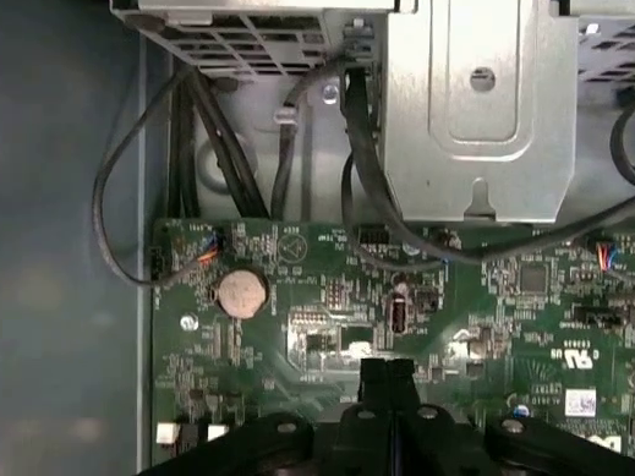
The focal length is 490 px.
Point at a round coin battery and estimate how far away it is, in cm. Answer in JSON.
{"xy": [240, 291], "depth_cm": 20.1}
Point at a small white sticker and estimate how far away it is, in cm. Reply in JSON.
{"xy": [579, 401], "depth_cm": 20.6}
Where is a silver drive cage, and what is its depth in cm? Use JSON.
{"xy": [476, 72], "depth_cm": 12.3}
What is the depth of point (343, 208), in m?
0.212
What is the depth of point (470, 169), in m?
0.123
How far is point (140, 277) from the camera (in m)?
0.199
